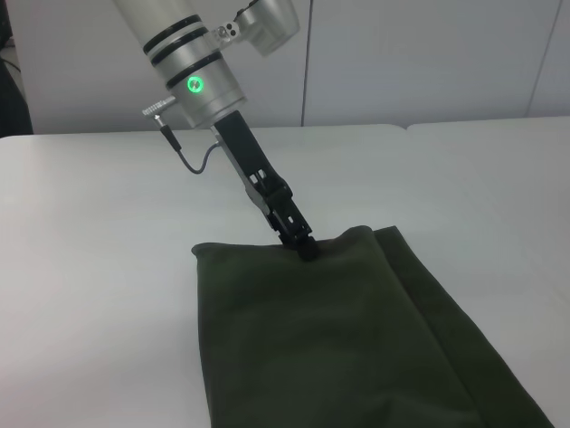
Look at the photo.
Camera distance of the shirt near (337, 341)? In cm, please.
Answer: 45.8 cm
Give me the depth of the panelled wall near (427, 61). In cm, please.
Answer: 84.9 cm
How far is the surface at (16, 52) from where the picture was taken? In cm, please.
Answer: 74.6 cm
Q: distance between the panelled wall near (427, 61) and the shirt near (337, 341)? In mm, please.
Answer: 548 mm
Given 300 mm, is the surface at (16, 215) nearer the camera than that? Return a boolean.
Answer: false
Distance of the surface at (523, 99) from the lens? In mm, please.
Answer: 916 mm
